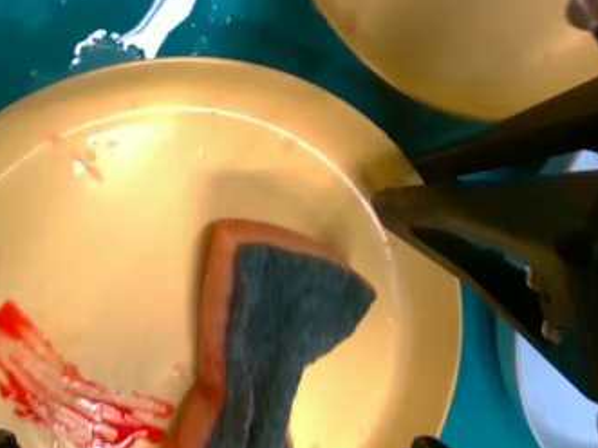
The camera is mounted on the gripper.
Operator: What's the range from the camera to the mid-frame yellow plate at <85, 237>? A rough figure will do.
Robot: 17cm
